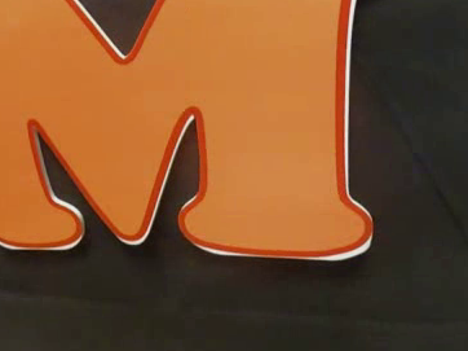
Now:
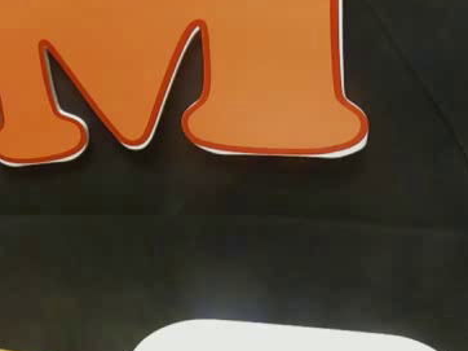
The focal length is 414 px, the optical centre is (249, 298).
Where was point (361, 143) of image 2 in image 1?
[364, 245]
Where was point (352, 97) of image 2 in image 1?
[356, 197]
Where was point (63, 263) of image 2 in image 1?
[64, 340]
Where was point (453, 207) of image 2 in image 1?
[459, 301]
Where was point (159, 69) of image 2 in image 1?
[153, 161]
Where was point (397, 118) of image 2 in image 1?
[403, 209]
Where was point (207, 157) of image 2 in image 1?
[206, 255]
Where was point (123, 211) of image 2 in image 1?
[122, 299]
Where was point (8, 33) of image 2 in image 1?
out of view
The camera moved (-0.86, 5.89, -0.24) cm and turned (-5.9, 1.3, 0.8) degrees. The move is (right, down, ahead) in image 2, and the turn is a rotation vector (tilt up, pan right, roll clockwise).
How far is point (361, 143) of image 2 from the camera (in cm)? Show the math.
In image 1: (364, 245)
Lens distortion: too large to triangulate
Estimated depth ≈ 29.3 cm
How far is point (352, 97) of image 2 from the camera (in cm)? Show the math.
In image 1: (356, 197)
Lens distortion: too large to triangulate
Estimated depth ≈ 26.8 cm
